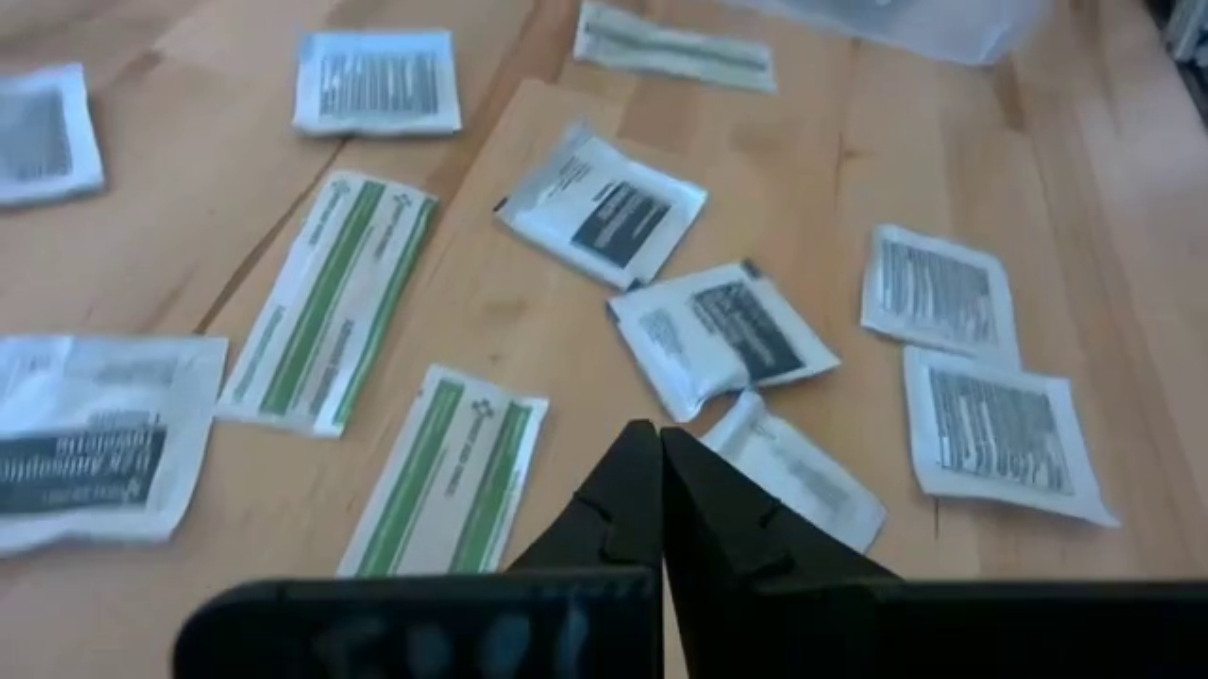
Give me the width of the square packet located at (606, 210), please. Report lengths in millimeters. 56 millimeters
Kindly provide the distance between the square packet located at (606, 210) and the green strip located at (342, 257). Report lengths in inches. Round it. 3 inches
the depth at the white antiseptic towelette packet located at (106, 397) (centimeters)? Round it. 15 centimeters
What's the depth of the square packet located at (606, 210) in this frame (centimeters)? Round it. 21 centimeters
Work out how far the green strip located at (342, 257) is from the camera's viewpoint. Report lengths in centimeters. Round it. 18 centimeters
